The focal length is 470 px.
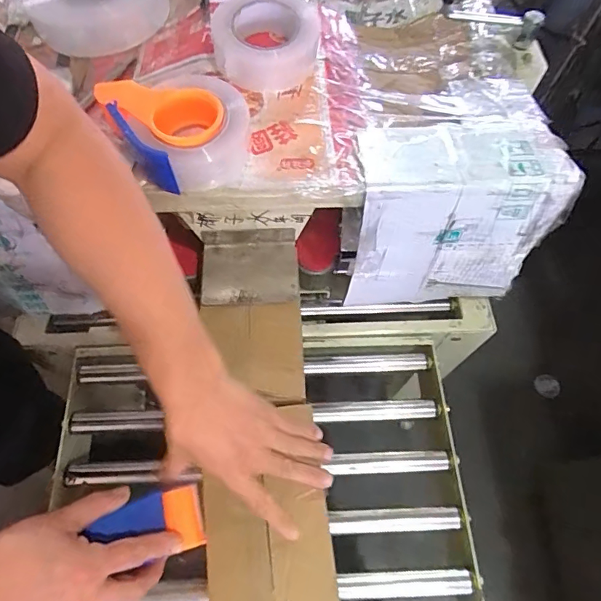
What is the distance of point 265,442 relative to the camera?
18.61 inches

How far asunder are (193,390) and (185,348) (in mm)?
39

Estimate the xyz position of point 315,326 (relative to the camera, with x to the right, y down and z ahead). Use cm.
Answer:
(2.2, 3.8, 71.6)

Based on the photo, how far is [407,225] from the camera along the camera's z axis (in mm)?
546

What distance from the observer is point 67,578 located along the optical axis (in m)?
0.395

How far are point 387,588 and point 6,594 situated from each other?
1.379 feet

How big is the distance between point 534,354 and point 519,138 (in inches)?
56.49

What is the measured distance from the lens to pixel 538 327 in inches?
68.10

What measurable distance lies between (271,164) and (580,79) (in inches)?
39.79

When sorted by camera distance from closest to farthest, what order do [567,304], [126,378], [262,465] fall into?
[262,465] < [126,378] < [567,304]

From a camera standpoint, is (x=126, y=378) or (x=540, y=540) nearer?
(x=126, y=378)

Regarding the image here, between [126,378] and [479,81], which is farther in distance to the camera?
[126,378]

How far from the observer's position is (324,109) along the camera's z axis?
1.771 feet

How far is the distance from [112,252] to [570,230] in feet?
4.939

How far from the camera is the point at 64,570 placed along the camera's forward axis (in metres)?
0.398

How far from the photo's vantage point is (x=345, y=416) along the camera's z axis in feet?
2.231

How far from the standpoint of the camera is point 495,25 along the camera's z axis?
2.011 feet

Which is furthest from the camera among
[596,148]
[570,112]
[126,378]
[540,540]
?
[596,148]

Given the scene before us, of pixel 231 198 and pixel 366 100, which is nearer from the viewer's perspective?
pixel 231 198

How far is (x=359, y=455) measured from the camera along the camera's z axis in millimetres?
662

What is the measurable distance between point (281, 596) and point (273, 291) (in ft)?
1.013

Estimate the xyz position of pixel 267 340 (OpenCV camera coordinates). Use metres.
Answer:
(-0.040, 0.047, 0.564)

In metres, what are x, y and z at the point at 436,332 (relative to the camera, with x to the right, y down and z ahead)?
(0.205, 0.048, 0.726)
